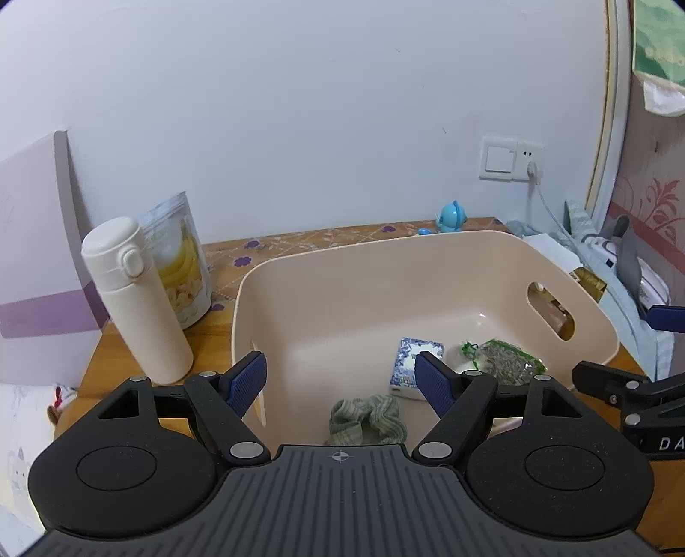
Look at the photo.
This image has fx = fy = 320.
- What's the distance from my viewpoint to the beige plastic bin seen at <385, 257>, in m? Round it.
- The camera is 0.32 metres from the beige plastic bin seen at <385, 257>.
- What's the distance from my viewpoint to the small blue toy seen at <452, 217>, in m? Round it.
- The camera is 0.52 metres from the small blue toy seen at <452, 217>.
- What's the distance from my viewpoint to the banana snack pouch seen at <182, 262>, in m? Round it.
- The camera is 0.36 metres from the banana snack pouch seen at <182, 262>.
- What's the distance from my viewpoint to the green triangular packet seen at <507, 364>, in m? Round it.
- The camera is 0.23 metres from the green triangular packet seen at <507, 364>.
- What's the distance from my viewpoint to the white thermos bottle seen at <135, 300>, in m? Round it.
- The camera is 0.24 metres from the white thermos bottle seen at <135, 300>.
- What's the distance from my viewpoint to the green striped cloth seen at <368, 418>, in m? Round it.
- The camera is 0.25 metres from the green striped cloth seen at <368, 418>.
